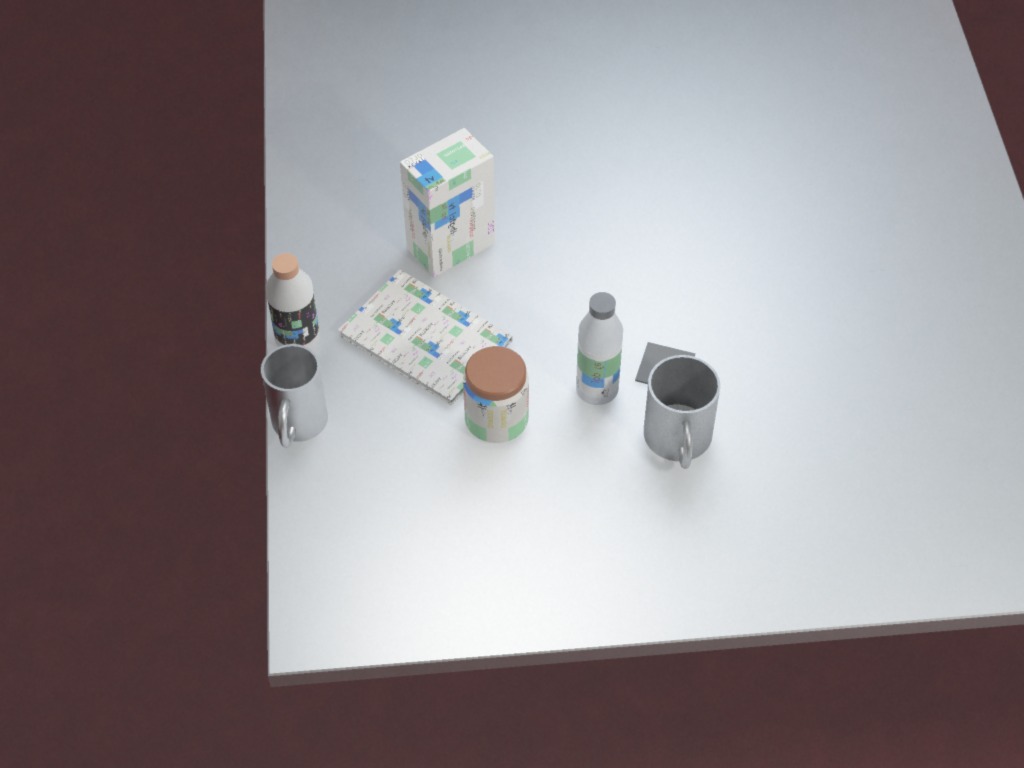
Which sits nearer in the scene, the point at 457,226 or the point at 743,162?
the point at 457,226

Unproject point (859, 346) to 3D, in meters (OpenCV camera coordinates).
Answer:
(0.423, -0.046, 2.078)

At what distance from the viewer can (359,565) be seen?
74.78 inches

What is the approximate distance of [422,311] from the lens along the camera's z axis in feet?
6.884

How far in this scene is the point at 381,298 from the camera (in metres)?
2.111

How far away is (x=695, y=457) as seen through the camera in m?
1.981

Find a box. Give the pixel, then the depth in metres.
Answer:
[448,201], 2.054 metres

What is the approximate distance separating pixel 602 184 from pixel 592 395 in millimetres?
355

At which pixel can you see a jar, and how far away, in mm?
(496, 394), 1917 mm

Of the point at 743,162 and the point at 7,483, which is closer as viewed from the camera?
the point at 743,162

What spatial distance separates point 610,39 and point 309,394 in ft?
2.536

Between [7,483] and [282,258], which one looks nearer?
[282,258]

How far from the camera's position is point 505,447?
1.992 metres

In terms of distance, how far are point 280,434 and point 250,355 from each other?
1.344m

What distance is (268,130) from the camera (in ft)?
7.538

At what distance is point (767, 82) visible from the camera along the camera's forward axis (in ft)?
7.704

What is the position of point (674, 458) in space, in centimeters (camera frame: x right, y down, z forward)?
(18.8, 8.6, 197.6)

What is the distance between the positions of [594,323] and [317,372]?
0.318 metres

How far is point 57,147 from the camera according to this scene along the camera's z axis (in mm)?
3568
